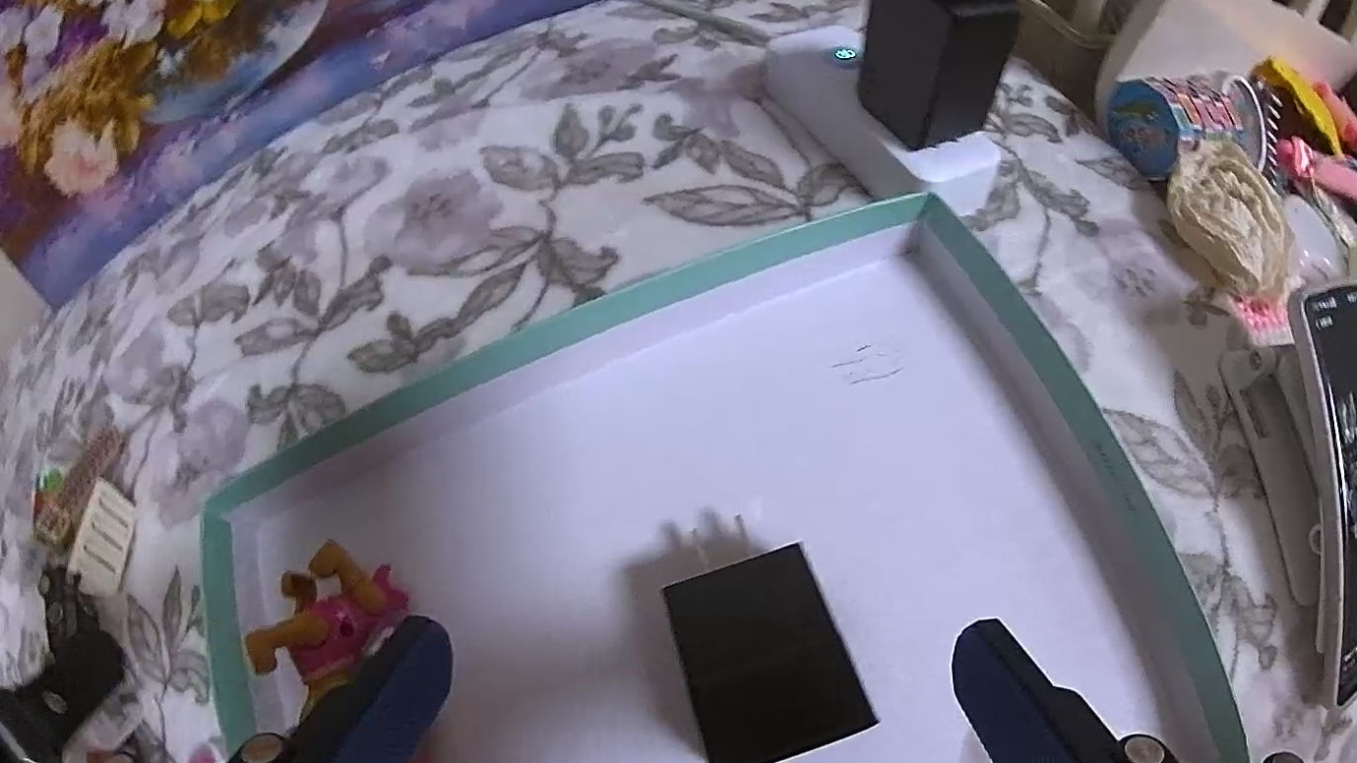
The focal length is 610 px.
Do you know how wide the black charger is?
3.8 centimeters.
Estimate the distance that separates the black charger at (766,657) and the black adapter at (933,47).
18.8 centimeters.
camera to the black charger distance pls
13.6 centimeters.
